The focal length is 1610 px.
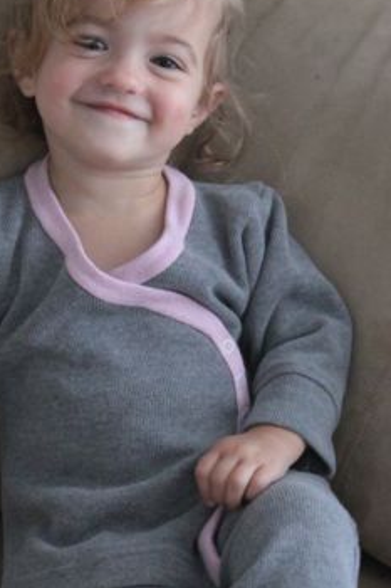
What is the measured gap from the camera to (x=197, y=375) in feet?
4.50

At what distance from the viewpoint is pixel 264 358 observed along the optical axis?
1404 millimetres

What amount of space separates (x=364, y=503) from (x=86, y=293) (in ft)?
0.99

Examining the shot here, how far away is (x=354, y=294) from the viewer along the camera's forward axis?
1.41 metres

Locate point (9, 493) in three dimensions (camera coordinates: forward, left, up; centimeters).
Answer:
(137, 16, -17)

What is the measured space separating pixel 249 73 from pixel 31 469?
1.39 ft

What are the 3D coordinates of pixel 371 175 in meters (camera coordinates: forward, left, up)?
(1.41, -0.15, 0.10)

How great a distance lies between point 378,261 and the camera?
1.39 metres

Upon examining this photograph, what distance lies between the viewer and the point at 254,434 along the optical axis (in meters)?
1.33

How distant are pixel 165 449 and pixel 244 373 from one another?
0.36 feet

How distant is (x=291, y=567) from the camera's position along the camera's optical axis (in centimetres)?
119

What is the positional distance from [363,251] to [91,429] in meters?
0.28

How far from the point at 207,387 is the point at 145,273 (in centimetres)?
11

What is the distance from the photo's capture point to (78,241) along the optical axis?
1.38 m

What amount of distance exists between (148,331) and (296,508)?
218 millimetres

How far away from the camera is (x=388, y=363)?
138 centimetres

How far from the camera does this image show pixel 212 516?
131 centimetres

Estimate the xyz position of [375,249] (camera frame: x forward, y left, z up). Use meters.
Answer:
(1.40, -0.16, 0.04)
